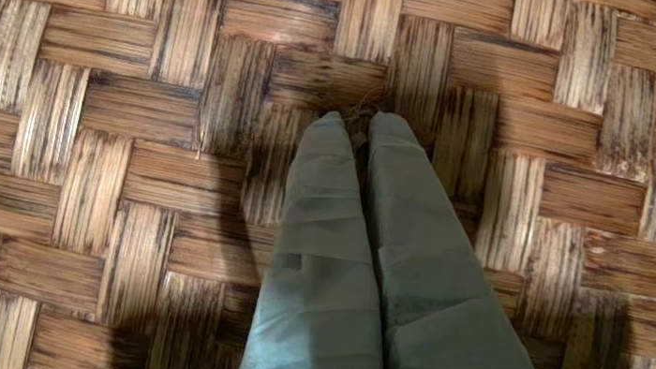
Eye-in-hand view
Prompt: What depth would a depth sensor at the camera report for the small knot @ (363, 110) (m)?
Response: ~0.131 m

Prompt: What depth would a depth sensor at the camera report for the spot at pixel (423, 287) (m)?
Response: ~0.085 m

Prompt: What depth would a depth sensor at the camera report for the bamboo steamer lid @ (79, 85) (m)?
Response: ~0.129 m

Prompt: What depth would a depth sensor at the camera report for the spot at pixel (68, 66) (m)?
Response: ~0.129 m

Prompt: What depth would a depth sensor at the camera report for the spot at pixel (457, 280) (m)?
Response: ~0.086 m

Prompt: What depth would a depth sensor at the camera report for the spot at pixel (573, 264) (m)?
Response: ~0.135 m

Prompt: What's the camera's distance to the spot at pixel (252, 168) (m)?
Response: ~0.131 m

